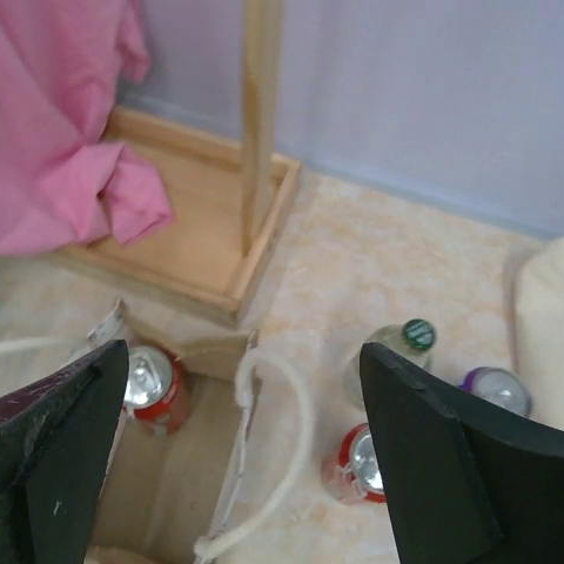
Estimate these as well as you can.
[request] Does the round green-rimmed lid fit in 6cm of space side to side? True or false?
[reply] true
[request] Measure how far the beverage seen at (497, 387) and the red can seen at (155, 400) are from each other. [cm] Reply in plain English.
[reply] Roughly 30.0cm.
